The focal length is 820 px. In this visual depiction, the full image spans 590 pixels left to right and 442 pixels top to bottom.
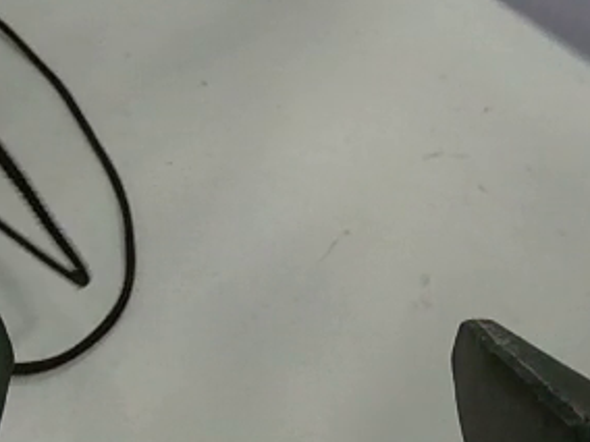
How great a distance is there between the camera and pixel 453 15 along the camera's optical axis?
637 millimetres

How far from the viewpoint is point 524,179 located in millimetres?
531

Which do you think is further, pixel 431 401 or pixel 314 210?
pixel 314 210

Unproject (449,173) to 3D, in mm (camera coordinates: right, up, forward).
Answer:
(94, 29, 505)

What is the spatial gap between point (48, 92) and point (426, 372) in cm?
23.7

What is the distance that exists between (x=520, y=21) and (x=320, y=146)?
0.29m

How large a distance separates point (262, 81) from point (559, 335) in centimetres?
22.3

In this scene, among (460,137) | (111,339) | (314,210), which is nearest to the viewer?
(111,339)

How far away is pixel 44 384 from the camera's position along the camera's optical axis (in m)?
0.31

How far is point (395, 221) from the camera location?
0.46m

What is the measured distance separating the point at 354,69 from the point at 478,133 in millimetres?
92

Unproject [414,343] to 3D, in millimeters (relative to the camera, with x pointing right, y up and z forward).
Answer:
(58, -60, 402)

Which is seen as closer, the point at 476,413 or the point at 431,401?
the point at 476,413

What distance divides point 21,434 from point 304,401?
0.12 meters

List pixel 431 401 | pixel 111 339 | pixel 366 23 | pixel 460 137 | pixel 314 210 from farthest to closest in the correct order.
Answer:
1. pixel 366 23
2. pixel 460 137
3. pixel 314 210
4. pixel 431 401
5. pixel 111 339

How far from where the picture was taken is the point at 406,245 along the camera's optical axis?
446 millimetres

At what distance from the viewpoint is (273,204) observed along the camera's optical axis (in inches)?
16.85

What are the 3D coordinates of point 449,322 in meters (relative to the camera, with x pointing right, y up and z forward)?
(0.079, -0.052, 0.421)

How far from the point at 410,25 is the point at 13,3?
285 millimetres

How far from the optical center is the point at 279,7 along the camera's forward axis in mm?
552

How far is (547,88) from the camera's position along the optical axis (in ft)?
2.03

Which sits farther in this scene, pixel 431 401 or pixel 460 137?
pixel 460 137

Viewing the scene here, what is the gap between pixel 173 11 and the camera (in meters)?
0.51
